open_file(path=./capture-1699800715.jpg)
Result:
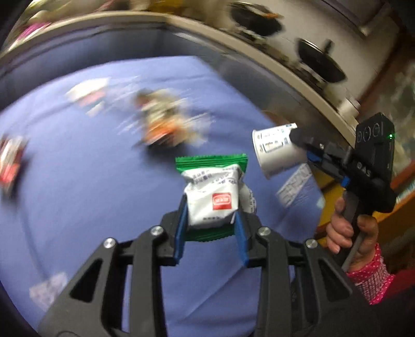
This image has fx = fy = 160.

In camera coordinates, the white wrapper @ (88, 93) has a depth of 21 cm.
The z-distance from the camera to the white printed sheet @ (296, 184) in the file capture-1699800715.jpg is 30 cm.
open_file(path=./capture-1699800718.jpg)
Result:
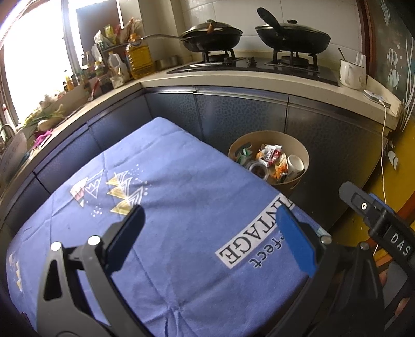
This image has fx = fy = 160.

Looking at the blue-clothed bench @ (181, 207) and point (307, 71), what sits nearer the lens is the blue-clothed bench @ (181, 207).
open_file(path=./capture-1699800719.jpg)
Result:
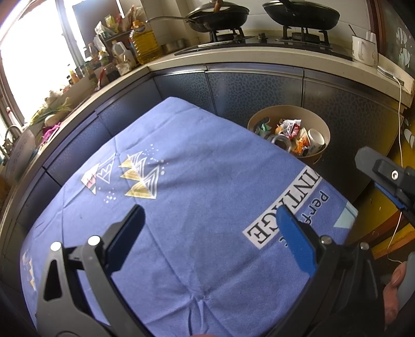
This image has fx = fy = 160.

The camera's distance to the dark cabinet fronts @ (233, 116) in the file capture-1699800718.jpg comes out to 58 cm.
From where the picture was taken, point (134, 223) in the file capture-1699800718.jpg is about 9 cm away.
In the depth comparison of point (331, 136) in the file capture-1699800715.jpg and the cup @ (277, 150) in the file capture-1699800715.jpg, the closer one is the cup @ (277, 150) in the file capture-1699800715.jpg.
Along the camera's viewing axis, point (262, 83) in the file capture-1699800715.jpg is 55 cm out.
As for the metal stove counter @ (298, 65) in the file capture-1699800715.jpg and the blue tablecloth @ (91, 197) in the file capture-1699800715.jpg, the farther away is the metal stove counter.
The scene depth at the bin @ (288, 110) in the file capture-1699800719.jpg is 40 cm.
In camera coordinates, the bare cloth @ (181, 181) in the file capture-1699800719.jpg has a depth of 27 cm.
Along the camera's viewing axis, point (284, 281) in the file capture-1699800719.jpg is 14 cm out.
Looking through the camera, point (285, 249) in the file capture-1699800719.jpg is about 17 cm away.
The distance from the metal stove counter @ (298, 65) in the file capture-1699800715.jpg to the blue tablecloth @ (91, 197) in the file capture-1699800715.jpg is 95 cm.
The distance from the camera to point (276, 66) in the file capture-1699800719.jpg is 39 cm.
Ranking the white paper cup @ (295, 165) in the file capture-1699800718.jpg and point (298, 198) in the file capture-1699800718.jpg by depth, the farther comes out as point (298, 198) in the file capture-1699800718.jpg.
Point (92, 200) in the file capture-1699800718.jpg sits 30 cm from the camera.
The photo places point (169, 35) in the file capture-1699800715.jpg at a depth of 59 cm.
